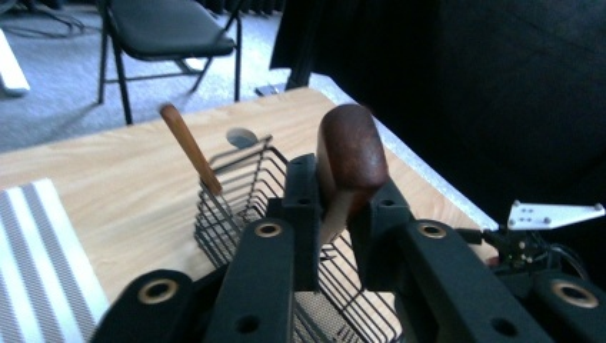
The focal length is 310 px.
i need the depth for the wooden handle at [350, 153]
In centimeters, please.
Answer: About 7.1 centimeters
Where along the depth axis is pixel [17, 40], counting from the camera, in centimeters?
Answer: About 142.9 centimeters
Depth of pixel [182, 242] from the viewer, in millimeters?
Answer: About 346 millimeters
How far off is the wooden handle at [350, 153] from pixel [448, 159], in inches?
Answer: About 55.4 inches
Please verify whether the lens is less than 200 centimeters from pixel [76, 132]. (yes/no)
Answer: Yes
